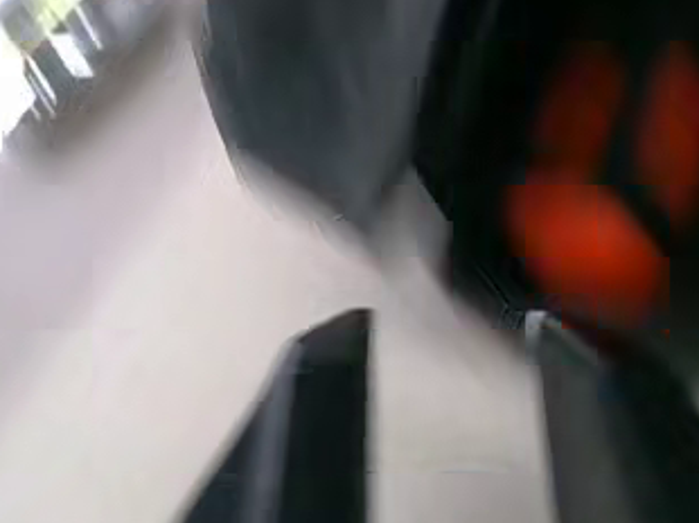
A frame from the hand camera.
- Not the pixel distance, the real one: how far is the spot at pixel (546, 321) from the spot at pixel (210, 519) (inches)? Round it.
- Somewhere around 2in.
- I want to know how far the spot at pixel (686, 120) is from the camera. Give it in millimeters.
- It's roughly 133mm from the lens.
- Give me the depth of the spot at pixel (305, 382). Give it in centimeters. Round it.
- Estimated at 8cm.
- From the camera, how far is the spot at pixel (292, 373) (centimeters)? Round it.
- Roughly 8cm from the viewpoint.
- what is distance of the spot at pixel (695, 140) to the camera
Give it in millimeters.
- 131mm.
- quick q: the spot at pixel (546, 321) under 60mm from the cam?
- no
